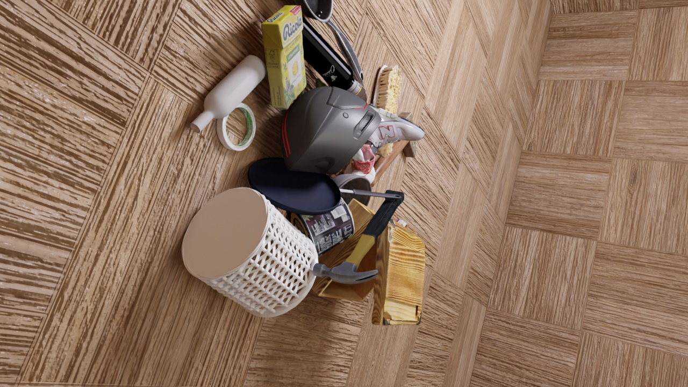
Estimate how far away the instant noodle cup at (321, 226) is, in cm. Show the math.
Opposite edges: (301, 232), (346, 204)
Actual size across the line of sight ≈ 11.8 cm
Apparent size = √((346 - 301)² + (232 - 204)²) = 53 px
Focal length ≈ 490 px
Depth = focal length × actual size / apparent size = 490 × 11.8 / 53 = 109.1 cm
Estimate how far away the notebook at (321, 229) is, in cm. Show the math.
Opposite edges: (302, 231), (346, 204)
Actual size across the line of sight ≈ 13.2 cm
Apparent size = √((346 - 302)² + (231 - 204)²) = 52 px
Depth = focal length × actual size / apparent size = 490 × 13.2 / 52 = 124.4 cm
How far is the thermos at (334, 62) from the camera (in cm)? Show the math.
Opposite edges: (303, 36), (365, 99)
Actual size across the line of sight ≈ 19.9 cm
Apparent size = √((365 - 303)² + (99 - 36)²) = 88 px
Depth = focal length × actual size / apparent size = 490 × 19.9 / 88 = 110.8 cm
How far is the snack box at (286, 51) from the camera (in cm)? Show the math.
Opposite edges: (279, 9), (289, 105)
Actual size across the line of sight ≈ 19.6 cm
Apparent size = √((289 - 279)² + (105 - 9)²) = 97 px
Depth = focal length × actual size / apparent size = 490 × 19.6 / 97 = 99.0 cm
